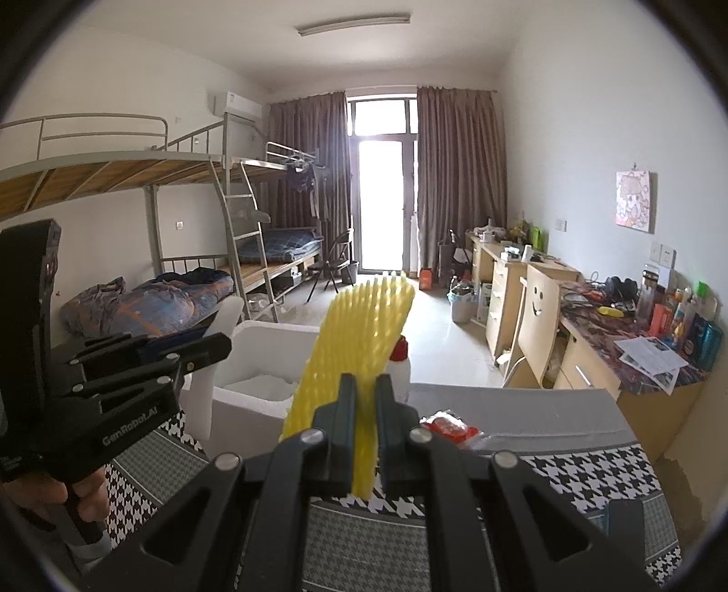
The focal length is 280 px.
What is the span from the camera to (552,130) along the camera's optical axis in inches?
59.45

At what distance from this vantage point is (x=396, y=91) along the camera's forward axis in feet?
9.423

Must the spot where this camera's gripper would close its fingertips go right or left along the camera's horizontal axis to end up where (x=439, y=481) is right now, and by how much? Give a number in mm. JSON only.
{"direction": "right", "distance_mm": 17}

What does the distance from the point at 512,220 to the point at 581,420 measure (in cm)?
318.8

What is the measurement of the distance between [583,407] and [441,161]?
3476 mm

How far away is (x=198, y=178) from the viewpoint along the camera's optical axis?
2.121 m

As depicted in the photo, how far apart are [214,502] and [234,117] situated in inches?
154.08

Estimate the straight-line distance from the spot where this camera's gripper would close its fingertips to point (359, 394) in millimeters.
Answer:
15

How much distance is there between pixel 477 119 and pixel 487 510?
3979mm

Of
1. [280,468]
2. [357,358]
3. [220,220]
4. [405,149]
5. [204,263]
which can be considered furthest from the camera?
[405,149]

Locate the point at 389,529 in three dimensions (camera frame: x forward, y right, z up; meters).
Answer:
(0.244, 0.028, -0.248)

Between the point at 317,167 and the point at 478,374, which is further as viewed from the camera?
the point at 317,167

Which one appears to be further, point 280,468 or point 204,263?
point 204,263

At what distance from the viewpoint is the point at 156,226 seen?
195.6 centimetres

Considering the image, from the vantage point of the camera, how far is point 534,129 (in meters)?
1.855

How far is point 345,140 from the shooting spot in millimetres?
3221

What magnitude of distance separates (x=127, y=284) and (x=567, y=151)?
3649mm

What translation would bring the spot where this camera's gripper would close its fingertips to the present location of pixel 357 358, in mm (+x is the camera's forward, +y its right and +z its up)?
(3, -4, 14)

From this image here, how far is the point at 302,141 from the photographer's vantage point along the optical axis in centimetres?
332.0

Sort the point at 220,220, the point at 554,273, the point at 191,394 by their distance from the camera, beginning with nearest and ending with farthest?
1. the point at 191,394
2. the point at 554,273
3. the point at 220,220

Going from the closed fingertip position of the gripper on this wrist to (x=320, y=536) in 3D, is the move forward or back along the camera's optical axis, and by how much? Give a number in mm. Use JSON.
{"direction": "forward", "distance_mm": 105}

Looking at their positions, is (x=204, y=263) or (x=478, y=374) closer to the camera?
(x=478, y=374)

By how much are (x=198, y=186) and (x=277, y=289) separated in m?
1.522

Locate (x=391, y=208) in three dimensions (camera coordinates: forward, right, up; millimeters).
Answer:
(3624, 379, 1396)

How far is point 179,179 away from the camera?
1931 mm

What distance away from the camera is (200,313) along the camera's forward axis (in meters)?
1.524

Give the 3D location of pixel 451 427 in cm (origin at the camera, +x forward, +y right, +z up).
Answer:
(36.9, 12.7, -17.0)
